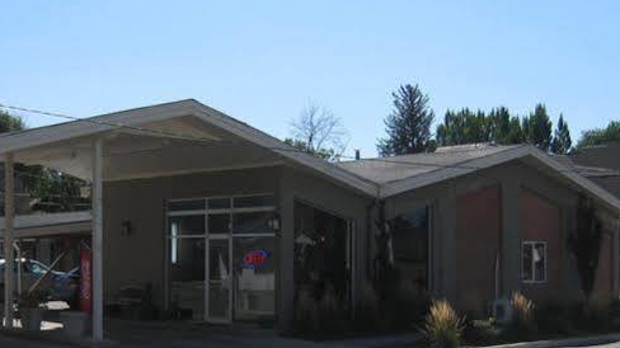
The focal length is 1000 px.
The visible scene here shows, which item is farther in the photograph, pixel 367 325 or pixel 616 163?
pixel 616 163

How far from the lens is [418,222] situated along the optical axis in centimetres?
2790

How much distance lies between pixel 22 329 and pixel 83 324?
2.49m

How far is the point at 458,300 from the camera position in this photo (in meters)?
28.7

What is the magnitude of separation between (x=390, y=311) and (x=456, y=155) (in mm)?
7240

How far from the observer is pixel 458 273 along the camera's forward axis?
28.8m

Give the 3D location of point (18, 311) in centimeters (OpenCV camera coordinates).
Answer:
(-699, 329, 2336)

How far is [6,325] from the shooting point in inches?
924

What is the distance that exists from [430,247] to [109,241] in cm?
921

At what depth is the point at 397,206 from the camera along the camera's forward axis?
27.2 metres

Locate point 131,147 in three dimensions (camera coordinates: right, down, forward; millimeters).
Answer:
(-4466, -653, 24843)

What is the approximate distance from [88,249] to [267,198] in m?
5.17

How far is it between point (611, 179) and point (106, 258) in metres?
26.3

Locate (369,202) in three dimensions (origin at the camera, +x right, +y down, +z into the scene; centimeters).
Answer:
(154, 77, 2651)

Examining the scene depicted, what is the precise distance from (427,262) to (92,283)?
10.7 metres

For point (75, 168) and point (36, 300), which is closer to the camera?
point (36, 300)

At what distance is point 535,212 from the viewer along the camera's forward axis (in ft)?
105

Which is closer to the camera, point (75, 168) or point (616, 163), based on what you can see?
point (75, 168)

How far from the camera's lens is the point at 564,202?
33299 millimetres

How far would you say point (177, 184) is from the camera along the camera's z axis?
26822mm

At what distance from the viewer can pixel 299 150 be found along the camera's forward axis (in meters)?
24.1

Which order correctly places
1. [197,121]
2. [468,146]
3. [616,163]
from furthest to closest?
1. [616,163]
2. [468,146]
3. [197,121]

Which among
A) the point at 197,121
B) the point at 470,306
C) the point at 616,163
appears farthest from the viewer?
the point at 616,163
